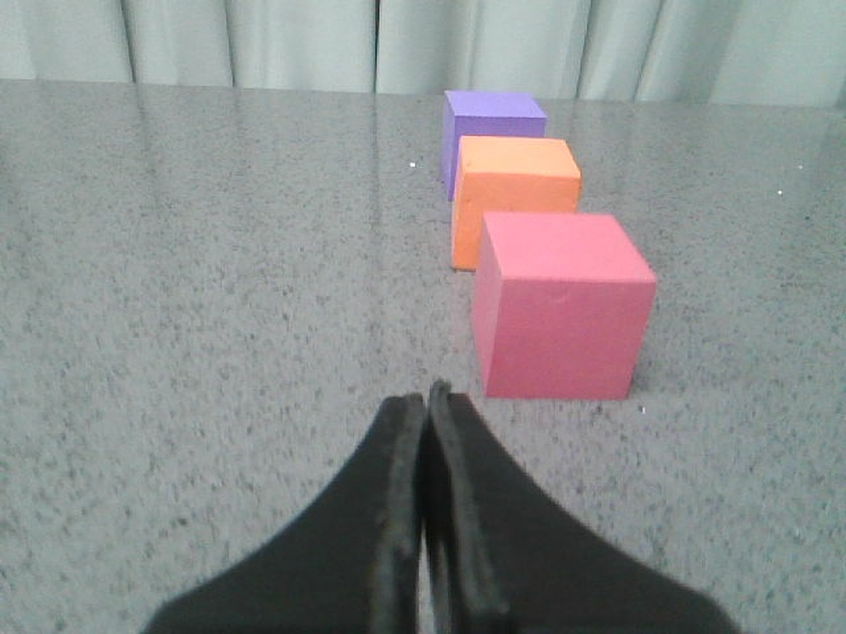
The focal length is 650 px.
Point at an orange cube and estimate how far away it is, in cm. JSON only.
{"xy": [506, 172], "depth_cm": 32.9}
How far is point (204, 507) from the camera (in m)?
0.220
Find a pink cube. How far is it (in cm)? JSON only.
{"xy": [565, 284], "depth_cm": 24.4}
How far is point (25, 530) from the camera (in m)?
0.210
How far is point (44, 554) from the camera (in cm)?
20.3
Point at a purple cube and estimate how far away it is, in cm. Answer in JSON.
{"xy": [473, 112], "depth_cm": 41.5}
